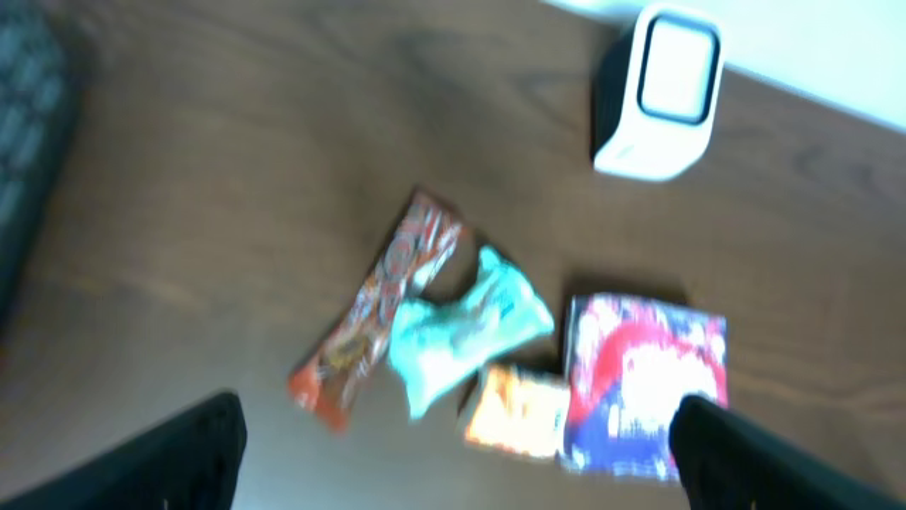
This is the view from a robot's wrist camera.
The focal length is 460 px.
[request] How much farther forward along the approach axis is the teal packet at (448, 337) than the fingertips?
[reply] 0.184 m
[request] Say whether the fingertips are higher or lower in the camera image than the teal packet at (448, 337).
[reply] lower
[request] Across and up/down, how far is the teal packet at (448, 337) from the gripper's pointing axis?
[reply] 0.005 m to the left; 0.114 m down
